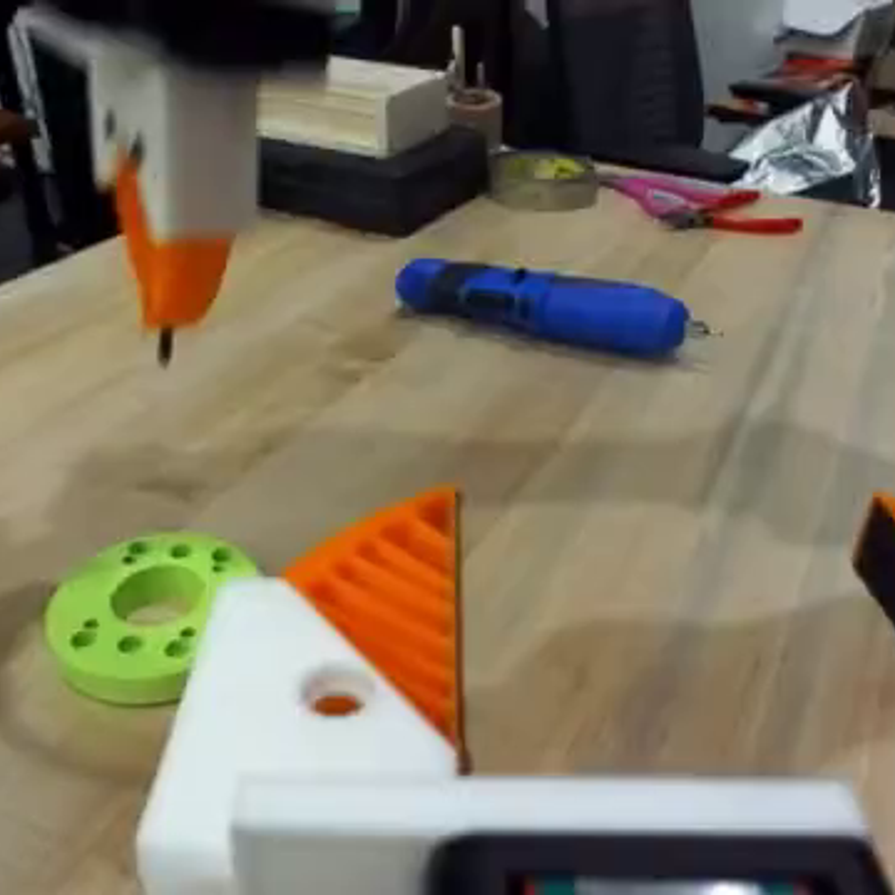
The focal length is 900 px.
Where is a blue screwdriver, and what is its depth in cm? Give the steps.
Pixel: (607, 314)
Edge pixels: (399, 280), (708, 332)
Size in the image = sqrt((708 - 399)^2 + (332 - 280)^2) = 313 px
True size ≈ 22.6 cm
Distance = focal length * true size / size in the image = 900 * 22.6 / 313 = 65.0 cm
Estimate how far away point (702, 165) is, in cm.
132.2
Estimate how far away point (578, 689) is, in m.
0.370
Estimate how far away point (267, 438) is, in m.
0.520
